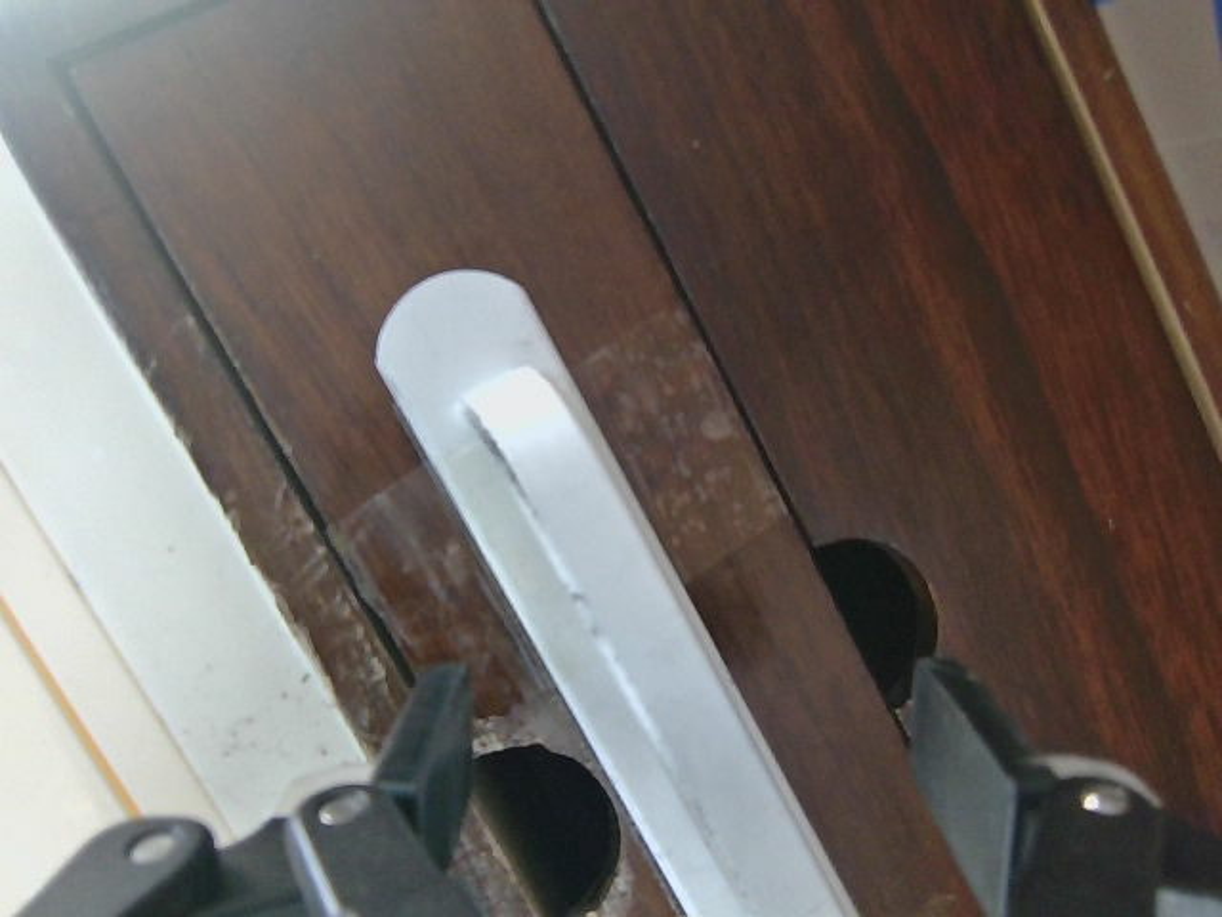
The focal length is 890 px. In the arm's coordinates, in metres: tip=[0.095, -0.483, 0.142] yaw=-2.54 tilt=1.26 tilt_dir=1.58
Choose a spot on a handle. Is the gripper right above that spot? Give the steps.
Handle: pixel (571, 574)
Where the gripper would land: (690, 672)
Offset right in the image: about -0.015 m
Offset up in the image: about 0.032 m
Image right, in the arm's axes = (cos(yaw), sin(yaw)) = (cos(-2.54), sin(-2.54)) = (-0.824, -0.566)
Image up, in the arm's axes = (-sin(yaw), cos(yaw)) = (0.566, -0.824)
Move = offset right * image right + offset up * image up = -0.015 * (-0.824, -0.566) + 0.032 * (0.566, -0.824) = (0.030, -0.018) m
Goal = tip + move = (0.095, -0.483) + (0.030, -0.018) = (0.125, -0.501) m
Length of the move = sqrt(0.030^2 + (-0.018)^2) = 0.035 m
Lined up (within 0.02 m)? 0.035 >= 0.02, so no
